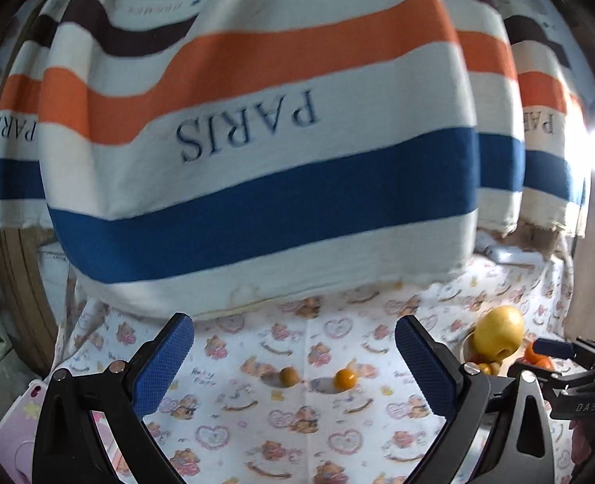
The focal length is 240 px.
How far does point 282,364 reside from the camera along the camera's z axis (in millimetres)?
279

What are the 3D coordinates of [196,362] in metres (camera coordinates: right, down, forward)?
(-0.132, 0.156, 0.266)

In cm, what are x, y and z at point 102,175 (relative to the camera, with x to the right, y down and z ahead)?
(-19.0, -6.6, 17.1)

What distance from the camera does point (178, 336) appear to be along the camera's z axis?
8.9 cm

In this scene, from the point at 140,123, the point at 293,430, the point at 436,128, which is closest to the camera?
the point at 436,128

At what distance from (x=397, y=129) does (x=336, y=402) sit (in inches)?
11.09

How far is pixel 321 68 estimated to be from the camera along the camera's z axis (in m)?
0.171

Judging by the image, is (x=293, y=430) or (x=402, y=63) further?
(x=293, y=430)

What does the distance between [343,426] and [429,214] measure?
0.222 metres

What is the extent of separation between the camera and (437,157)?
0.483 feet

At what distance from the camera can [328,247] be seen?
0.197m

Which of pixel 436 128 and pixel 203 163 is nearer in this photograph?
pixel 436 128

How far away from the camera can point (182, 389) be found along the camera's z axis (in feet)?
0.742

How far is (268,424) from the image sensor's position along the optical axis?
19.6cm

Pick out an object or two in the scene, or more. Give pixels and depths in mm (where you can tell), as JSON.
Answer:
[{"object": "pink box", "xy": [12, 447]}, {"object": "striped towel marked PARIS", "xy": [255, 160], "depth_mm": 189}, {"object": "wooden panel", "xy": [592, 258]}]

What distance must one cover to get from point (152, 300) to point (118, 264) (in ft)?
0.148

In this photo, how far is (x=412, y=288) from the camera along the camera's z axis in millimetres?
270

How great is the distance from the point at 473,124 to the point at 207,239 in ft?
0.792
